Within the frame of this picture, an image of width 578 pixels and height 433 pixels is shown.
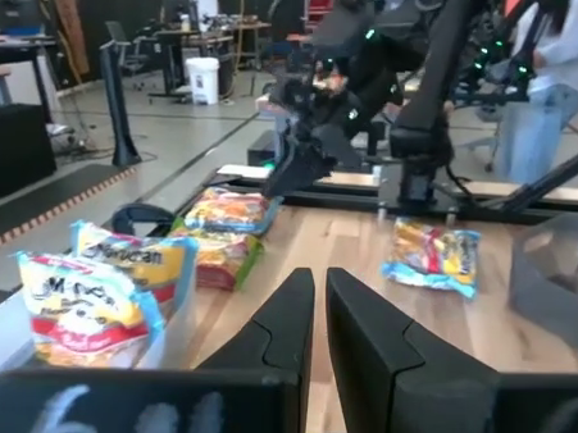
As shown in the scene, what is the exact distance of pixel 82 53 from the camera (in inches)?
196.26

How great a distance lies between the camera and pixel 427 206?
66.8 centimetres

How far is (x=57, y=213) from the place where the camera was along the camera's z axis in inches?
108.88

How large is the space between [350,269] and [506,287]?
0.618 feet

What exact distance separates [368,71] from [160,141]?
13.438 feet

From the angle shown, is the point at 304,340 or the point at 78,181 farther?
the point at 78,181

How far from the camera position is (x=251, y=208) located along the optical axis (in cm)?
62.1

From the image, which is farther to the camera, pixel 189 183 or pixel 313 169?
pixel 189 183

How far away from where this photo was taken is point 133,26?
5191 mm

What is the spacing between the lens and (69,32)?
478.2 centimetres

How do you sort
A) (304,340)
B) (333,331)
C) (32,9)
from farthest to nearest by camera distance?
(32,9) → (333,331) → (304,340)

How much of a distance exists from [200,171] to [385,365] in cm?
352.1

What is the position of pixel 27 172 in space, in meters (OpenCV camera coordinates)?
(-2.018, -0.341, 3.161)

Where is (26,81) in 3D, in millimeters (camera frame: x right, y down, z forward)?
(-2486, -1279, 3867)

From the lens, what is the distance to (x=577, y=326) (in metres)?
0.400

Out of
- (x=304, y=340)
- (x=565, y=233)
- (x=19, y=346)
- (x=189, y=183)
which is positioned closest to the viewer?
(x=304, y=340)

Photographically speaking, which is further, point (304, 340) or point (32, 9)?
point (32, 9)

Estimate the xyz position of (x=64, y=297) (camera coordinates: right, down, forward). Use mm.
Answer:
(-178, 65, 326)

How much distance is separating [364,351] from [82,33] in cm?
589.2

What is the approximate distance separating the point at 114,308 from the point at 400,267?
1.081ft

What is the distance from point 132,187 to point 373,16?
3036 millimetres

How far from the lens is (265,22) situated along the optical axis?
5508 mm

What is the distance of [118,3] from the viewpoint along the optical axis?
5.041 meters
